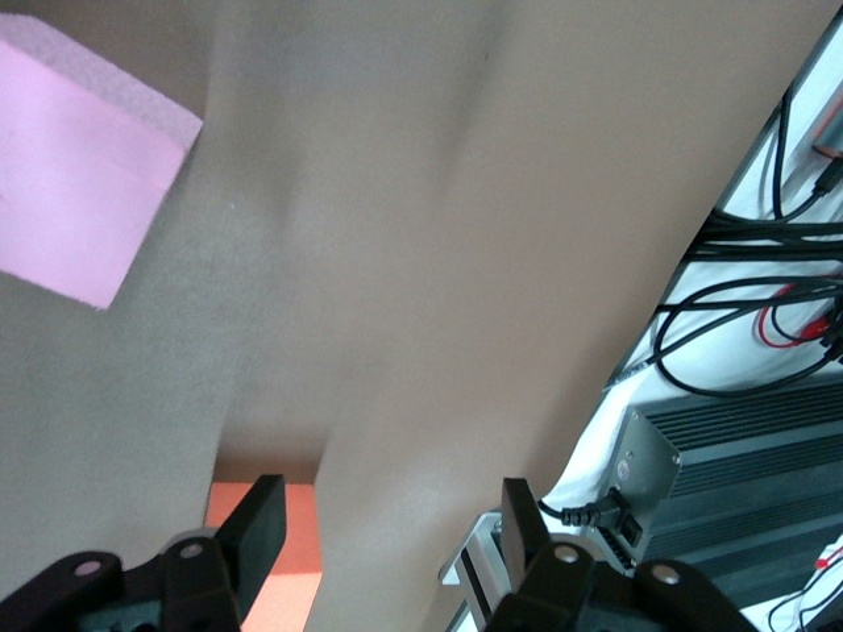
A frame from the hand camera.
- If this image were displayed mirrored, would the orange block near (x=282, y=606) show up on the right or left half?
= right
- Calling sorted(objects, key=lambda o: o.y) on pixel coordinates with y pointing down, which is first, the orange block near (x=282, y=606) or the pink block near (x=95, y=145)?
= the pink block
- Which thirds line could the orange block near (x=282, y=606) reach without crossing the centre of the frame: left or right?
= left
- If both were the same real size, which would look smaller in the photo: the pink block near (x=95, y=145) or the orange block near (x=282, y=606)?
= the orange block
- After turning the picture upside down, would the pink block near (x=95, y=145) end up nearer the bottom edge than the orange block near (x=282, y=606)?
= yes
